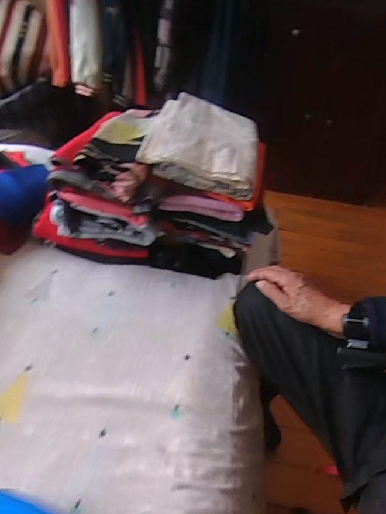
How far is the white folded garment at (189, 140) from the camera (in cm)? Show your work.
Edges: (147, 129), (256, 173)
Real size ~ 24.3 cm
Apparent size = sqrt((256 - 147)**2 + (173 - 129)**2) = 118 px
Focal length ~ 340 px
Distance from the camera = focal length * real size / apparent size = 340 * 24.3 / 118 = 70.0 cm
